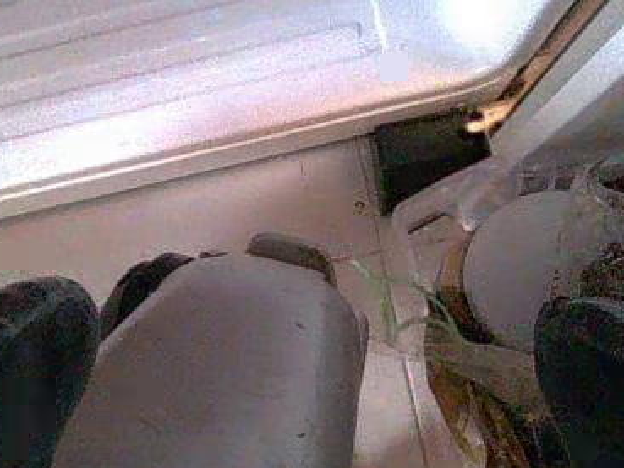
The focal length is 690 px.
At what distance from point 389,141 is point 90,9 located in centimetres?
22.9

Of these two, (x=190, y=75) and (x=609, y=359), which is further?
(x=190, y=75)

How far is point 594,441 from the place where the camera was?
3.52 inches

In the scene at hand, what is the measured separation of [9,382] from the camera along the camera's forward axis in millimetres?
70

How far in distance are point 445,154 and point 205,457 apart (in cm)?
42.1

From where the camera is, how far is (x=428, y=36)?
45.3 centimetres

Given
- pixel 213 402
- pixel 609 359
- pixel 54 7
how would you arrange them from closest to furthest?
pixel 609 359 → pixel 213 402 → pixel 54 7

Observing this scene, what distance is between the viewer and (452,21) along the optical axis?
1.485 feet

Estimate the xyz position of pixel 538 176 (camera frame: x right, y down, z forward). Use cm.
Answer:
(11.5, -2.9, 35.8)

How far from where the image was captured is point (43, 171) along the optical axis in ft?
1.53

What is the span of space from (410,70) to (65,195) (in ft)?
0.88

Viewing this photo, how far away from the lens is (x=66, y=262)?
0.54 metres

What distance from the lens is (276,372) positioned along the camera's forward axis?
14.6 cm

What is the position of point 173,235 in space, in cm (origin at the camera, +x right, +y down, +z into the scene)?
(-11.1, 0.2, 54.5)

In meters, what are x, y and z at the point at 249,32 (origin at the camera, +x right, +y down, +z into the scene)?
(-0.041, -0.130, 0.446)

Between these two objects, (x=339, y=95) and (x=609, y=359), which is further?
(x=339, y=95)

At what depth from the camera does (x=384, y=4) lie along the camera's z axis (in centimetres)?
44.5

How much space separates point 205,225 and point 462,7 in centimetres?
24.7

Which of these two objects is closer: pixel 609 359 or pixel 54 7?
pixel 609 359

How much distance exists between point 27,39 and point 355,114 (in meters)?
0.23

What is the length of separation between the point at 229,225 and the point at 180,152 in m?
0.08

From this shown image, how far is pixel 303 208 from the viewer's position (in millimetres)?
546

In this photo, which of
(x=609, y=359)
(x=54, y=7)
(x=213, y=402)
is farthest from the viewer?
(x=54, y=7)
